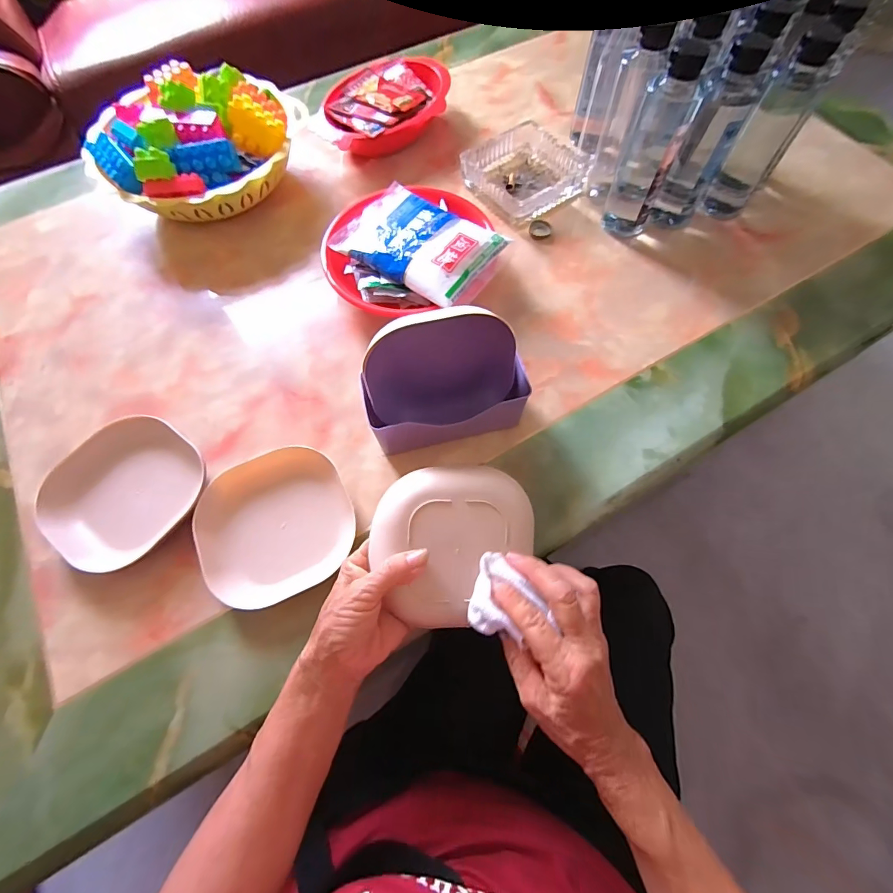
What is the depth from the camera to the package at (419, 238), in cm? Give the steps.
Edge pixels: (358, 215), (482, 283)
True size parallel to the image plane ≈ 15.2 cm
Apparent size = sqrt((482 - 358)^2 + (283 - 215)^2) = 141 px
Focal length ≈ 430 px
Distance = focal length * true size / apparent size = 430 * 15.2 / 141 = 46.4 cm
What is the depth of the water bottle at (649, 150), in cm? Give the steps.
Edge pixels: (697, 39), (611, 235)
True size parallel to the image plane ≈ 23.0 cm
Apparent size = sqrt((697 - 611)^2 + (235 - 39)^2) = 214 px
Distance = focal length * true size / apparent size = 430 * 23.0 / 214 = 46.2 cm
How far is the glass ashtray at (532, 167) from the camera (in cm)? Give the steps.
Edge pixels: (478, 198), (576, 147)
True size parallel to the image plane ≈ 14.2 cm
Apparent size = sqrt((576 - 478)^2 + (198 - 147)^2) = 110 px
Distance = focal length * true size / apparent size = 430 * 14.2 / 110 = 55.5 cm
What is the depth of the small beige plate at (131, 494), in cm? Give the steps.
Edge pixels: (58, 553), (182, 435)
True size parallel to the image plane ≈ 15.7 cm
Apparent size = sqrt((182 - 58)^2 + (553 - 435)^2) = 171 px
Distance = focal length * true size / apparent size = 430 * 15.7 / 171 = 39.5 cm
